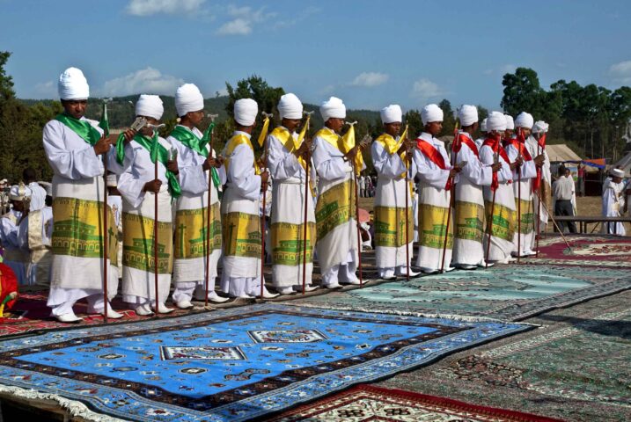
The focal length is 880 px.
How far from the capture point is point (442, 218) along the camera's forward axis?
1101 cm

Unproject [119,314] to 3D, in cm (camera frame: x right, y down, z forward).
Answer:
(-175, 92, 782)

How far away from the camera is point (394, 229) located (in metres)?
10.5

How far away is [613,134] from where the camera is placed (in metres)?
74.2

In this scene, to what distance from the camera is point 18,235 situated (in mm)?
10117

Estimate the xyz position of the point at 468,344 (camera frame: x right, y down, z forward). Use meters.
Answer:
(1.06, 0.92, 6.05)

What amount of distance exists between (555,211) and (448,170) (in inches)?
360

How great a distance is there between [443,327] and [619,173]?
13333mm

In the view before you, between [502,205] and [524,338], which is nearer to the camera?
[524,338]

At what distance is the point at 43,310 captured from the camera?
816cm

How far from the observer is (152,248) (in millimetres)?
8062

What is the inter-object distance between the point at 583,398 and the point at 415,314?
2.88 m

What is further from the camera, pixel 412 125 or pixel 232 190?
pixel 412 125

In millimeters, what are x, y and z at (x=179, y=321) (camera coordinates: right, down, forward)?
(-1141, 930, 7391)

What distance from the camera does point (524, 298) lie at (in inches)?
332

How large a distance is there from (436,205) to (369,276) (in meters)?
1.23

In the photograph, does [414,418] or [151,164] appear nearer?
[414,418]

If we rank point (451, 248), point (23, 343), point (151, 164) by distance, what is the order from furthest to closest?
point (451, 248) → point (151, 164) → point (23, 343)

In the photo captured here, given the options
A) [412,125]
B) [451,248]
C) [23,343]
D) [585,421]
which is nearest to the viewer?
[585,421]

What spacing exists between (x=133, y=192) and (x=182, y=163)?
2.60 feet

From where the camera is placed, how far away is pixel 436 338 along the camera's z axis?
631 cm

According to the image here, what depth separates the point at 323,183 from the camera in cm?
989

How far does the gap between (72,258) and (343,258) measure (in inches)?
131
